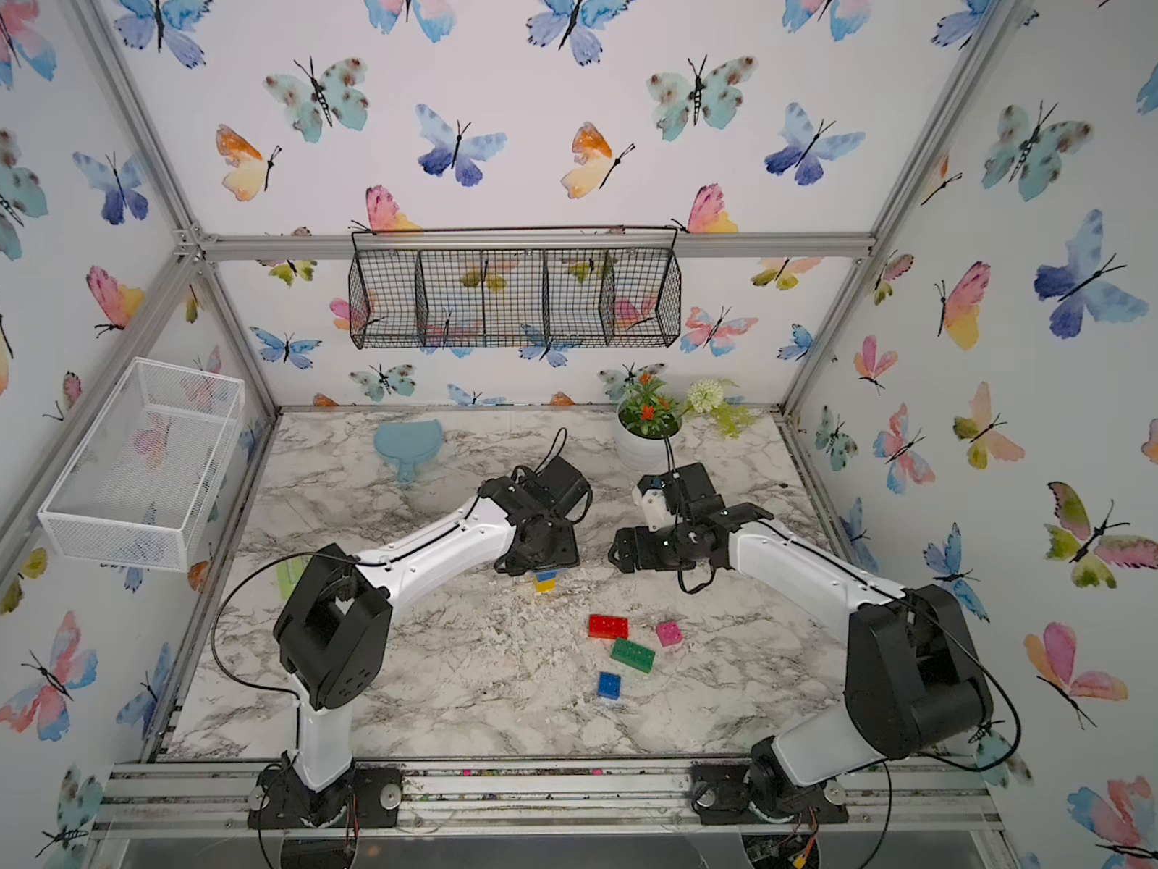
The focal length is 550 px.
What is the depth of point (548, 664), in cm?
87.4
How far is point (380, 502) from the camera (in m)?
1.075
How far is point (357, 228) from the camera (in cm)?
95.2
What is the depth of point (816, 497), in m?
1.121
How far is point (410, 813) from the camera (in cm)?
74.5
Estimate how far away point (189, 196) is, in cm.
90.6
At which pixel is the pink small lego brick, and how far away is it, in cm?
(669, 633), 88.6 cm
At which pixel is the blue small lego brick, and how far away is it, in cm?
(609, 686), 83.7 cm
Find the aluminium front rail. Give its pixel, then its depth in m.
(964, 797), 0.763 m
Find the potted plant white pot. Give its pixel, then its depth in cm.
(648, 421), 101.6 cm
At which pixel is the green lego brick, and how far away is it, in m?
(638, 657), 0.864 m
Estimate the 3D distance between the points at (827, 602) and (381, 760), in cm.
63.1
